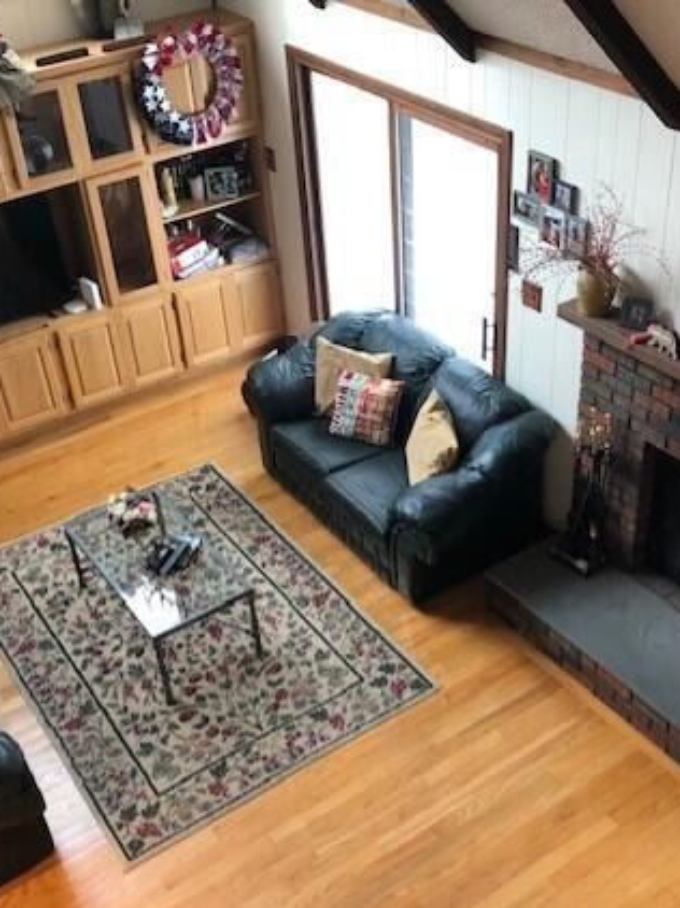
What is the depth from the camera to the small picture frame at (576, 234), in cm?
453.9
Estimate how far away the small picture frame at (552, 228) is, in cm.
464.8
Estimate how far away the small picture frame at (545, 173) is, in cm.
462.1
